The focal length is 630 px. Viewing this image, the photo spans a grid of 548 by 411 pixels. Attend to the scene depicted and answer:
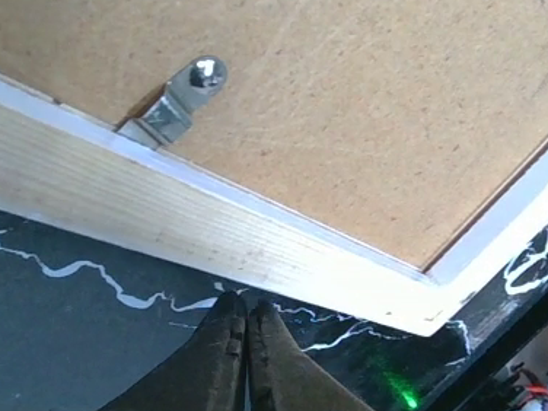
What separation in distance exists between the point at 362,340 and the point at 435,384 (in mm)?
79

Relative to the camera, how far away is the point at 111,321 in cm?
14.4

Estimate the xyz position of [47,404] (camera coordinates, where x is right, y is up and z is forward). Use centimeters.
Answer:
(-5.6, -4.9, 15.2)

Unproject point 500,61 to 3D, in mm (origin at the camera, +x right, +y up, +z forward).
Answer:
(47, 30, 133)

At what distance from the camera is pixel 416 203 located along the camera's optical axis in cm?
15.1

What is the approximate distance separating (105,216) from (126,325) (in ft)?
0.163

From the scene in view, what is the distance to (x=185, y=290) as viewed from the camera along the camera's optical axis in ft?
0.490

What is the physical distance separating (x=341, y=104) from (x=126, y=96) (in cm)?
4.2

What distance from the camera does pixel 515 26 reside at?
0.128m

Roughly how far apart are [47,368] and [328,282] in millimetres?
69

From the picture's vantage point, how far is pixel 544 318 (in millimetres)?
289

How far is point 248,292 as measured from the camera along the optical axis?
0.160 metres

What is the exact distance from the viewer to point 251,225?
0.407 ft

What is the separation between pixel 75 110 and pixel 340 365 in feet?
0.478

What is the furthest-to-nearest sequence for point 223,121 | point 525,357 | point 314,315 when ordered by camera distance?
1. point 525,357
2. point 314,315
3. point 223,121

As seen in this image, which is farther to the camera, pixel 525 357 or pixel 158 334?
pixel 525 357

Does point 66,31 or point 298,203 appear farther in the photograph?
point 298,203

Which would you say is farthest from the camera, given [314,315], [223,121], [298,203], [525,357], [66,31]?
[525,357]

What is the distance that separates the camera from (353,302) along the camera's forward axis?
0.155 metres

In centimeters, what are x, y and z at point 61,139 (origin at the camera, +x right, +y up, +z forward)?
(-3.2, 1.0, 9.3)

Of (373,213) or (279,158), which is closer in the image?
(279,158)

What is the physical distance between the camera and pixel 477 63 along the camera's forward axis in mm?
130
